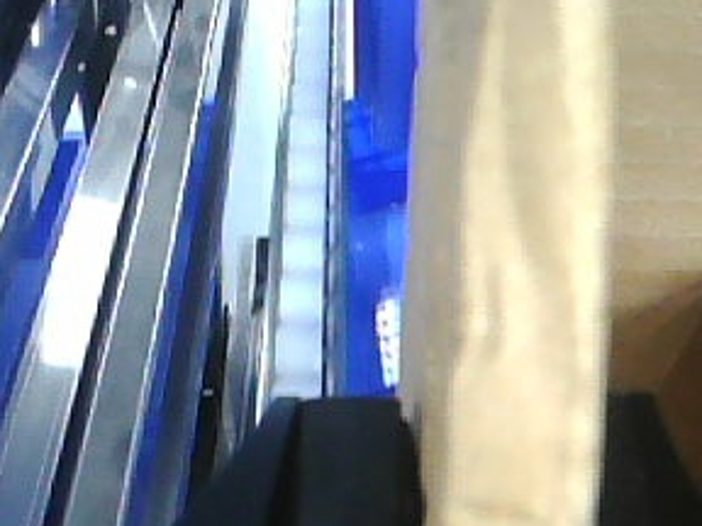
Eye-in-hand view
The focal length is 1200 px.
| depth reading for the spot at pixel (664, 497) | 9cm |
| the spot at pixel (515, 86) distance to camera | 8cm |
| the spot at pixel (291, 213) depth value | 66cm |
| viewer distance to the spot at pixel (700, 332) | 27cm |
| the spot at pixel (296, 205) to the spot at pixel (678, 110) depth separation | 40cm |
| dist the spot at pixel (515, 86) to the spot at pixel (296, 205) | 58cm |
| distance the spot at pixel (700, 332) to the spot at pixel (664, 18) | 7cm |
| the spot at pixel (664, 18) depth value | 26cm |
